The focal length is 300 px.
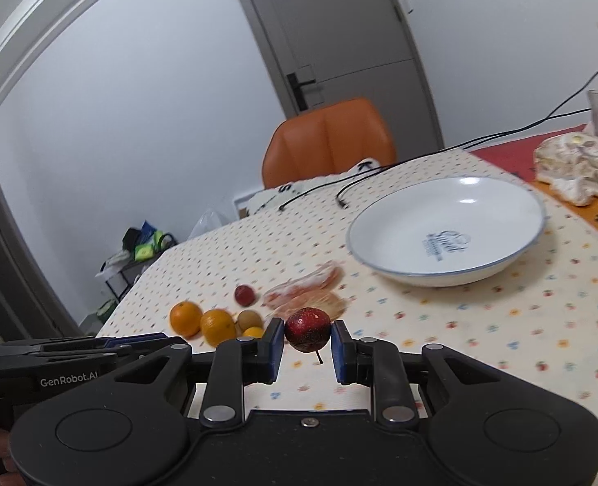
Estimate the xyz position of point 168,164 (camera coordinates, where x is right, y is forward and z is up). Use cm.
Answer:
(-85.2, 181.7, 51.1)

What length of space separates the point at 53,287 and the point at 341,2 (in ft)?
10.856

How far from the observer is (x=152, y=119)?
1687 millimetres

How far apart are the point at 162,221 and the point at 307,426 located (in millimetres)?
2156

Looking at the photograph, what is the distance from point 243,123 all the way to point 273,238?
4.744ft

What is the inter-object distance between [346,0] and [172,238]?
190.8 cm

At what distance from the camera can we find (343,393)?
0.632ft

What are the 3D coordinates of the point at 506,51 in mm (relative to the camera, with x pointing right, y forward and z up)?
(726, 733, 694)

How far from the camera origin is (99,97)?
159.0 centimetres

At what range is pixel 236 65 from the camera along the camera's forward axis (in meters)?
1.565

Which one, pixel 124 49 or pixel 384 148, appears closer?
pixel 384 148

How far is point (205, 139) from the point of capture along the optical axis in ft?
5.764

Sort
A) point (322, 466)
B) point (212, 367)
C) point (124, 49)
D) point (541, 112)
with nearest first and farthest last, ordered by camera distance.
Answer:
point (322, 466) → point (212, 367) → point (541, 112) → point (124, 49)

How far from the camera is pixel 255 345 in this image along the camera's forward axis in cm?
10.1

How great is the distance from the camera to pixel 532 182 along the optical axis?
1.132 ft

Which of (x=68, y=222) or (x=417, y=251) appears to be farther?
(x=68, y=222)

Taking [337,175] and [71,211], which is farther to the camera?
[71,211]

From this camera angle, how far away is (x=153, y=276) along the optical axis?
22.03 inches

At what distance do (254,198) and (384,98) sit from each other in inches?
43.97

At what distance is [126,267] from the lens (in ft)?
6.293

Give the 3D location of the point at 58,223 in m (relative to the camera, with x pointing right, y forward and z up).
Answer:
(-2.029, 1.975, 0.183)

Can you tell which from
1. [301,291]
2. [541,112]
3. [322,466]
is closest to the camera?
[322,466]

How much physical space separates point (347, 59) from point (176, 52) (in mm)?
1041
